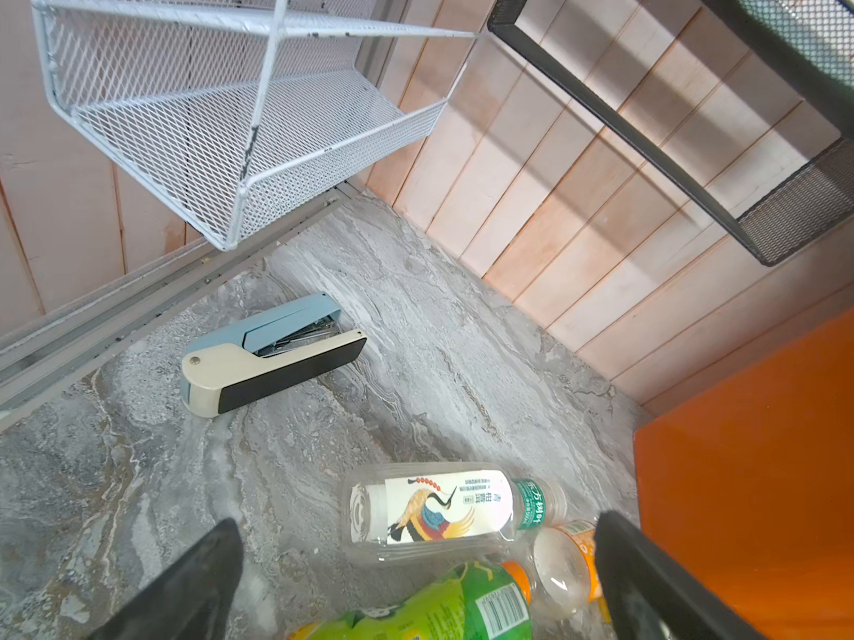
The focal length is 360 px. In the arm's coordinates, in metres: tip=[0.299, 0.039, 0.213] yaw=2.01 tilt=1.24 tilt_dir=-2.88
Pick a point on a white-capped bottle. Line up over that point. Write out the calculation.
White-capped bottle: pixel (419, 510)
Going straight down, the gripper lands at: (270, 619)
Offset right in the picture ≈ 0.074 m
Offset up in the picture ≈ 0.052 m
Picture right, in the arm's axes = (cos(yaw), sin(yaw)) = (cos(2.01), sin(2.01)) = (-0.425, 0.905)
Picture up, in the arm's axes = (-sin(yaw), cos(yaw)) = (-0.905, -0.425)
Move = offset right × picture right + offset up × picture up = 0.074 × (-0.425, 0.905) + 0.052 × (-0.905, -0.425) = (-0.079, 0.045) m
Target = tip + move = (0.299, 0.039) + (-0.079, 0.045) = (0.220, 0.084) m
Length of the move = √((-0.079)² + 0.045²) = 0.091 m
Lined up before the move (within 0.02 m)? 0.091 ≥ 0.02, so no
